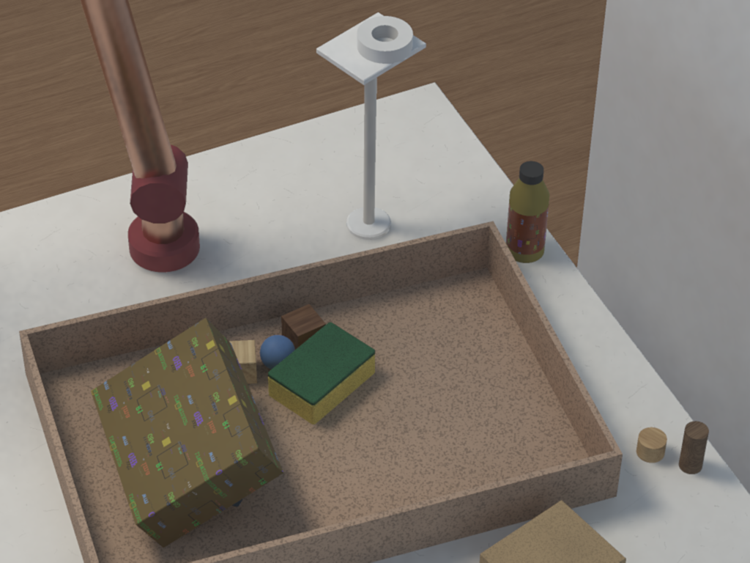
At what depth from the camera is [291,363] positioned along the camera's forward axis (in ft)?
8.281

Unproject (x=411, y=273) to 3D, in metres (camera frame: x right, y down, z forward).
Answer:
(0.046, -0.010, 2.661)

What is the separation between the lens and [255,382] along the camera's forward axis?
2.553 meters

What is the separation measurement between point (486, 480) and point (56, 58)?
88.91 inches

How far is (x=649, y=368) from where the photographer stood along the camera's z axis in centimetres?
258.4

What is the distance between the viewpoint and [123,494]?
7.981 ft

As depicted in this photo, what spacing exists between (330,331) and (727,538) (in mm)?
530

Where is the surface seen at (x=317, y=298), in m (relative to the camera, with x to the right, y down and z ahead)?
(-0.071, 0.021, 2.634)

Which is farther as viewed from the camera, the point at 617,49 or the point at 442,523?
the point at 617,49

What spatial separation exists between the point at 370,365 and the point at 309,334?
0.276 ft

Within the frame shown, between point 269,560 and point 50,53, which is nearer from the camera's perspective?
point 269,560

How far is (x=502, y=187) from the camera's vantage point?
281.0 centimetres

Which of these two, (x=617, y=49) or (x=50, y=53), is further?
(x=50, y=53)

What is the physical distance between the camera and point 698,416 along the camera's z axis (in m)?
3.156

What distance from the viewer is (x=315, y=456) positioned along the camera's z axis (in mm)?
2476

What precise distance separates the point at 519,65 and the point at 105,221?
72.99 inches

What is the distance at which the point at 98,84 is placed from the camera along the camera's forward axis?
4.392 meters

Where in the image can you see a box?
[185,433]
